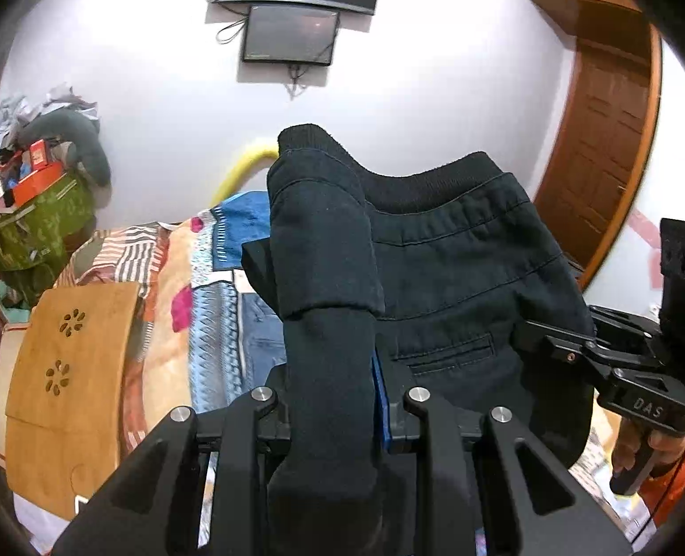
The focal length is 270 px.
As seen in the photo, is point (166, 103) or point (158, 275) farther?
point (166, 103)

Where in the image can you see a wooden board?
(70, 370)

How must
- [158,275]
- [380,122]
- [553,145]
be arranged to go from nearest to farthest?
1. [158,275]
2. [380,122]
3. [553,145]

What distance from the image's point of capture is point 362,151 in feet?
4.368

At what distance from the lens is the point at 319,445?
74 millimetres

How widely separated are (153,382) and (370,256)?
0.397m

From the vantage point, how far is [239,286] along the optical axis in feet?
1.532

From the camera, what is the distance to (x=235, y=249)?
1.701 ft

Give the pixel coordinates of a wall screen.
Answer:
(292, 33)

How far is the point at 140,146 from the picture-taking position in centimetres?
91.7

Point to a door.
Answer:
(607, 135)

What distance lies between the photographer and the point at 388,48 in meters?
0.961

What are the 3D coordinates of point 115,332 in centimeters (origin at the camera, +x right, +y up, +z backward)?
(-42.6, -10.4, -37.2)

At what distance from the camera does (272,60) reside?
0.842 meters

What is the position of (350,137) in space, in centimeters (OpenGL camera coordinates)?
(4.4, 71.8, -126.2)

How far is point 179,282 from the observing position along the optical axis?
469 millimetres

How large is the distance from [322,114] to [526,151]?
5.343 ft

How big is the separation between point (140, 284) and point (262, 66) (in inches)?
40.38

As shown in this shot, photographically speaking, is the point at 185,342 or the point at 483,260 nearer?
the point at 483,260

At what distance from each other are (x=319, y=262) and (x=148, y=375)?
0.409 m
